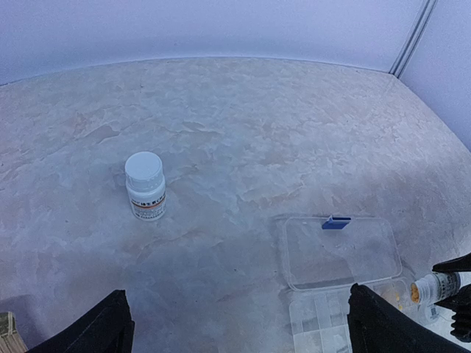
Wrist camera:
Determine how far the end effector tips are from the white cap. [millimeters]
The gap is 130 millimetres.
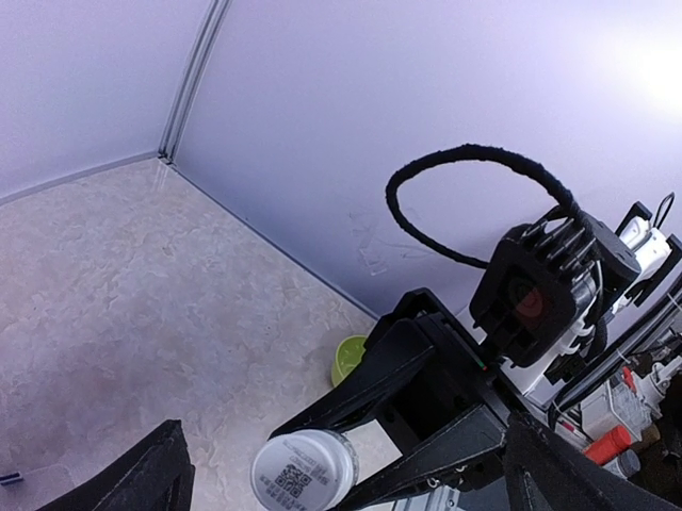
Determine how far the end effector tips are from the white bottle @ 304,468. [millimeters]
The gap is 15 millimetres.
